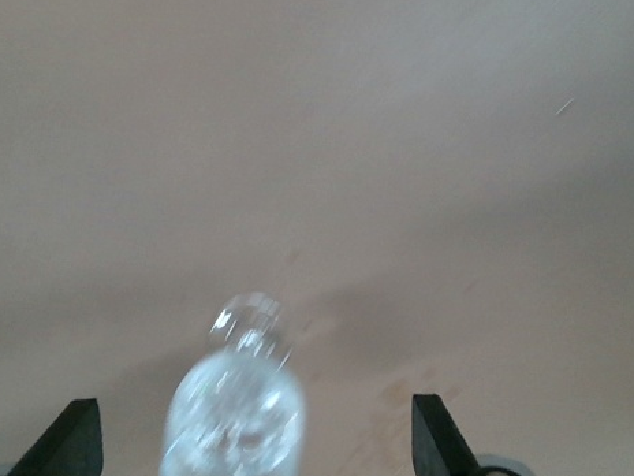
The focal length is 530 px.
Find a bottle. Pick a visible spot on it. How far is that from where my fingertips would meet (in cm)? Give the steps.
Where the fingertips would meet: pixel (258, 406), depth ≈ 16.4 cm
Bottle: pixel (237, 411), depth ≈ 29.4 cm
Ahead = object depth − fingertip depth = 29.4 − 16.4 = 13.0 cm
Right of the fingertips ≈ -2.0 cm
Down from the fingertips ≈ 5.0 cm
Total distance = √(ahead² + right² + down²) = √(13.0² + (-2.0)² + 5.0²) = 14.1 cm
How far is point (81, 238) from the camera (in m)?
0.437
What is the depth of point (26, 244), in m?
0.437
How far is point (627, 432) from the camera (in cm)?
46.1
